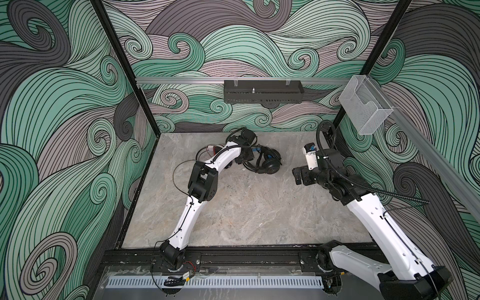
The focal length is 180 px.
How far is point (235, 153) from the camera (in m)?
0.748
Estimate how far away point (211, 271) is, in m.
0.729
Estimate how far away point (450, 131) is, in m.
0.585
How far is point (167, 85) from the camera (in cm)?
102.1
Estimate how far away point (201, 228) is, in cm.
84.2
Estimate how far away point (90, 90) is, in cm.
70.8
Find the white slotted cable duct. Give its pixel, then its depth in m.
(112, 282), 0.706 m
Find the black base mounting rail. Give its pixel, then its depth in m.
(246, 263), 0.761 m
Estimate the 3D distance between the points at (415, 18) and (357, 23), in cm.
19.2
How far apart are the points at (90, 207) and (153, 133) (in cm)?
63.7
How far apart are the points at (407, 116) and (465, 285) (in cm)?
56.7
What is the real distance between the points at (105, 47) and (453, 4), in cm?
128.3
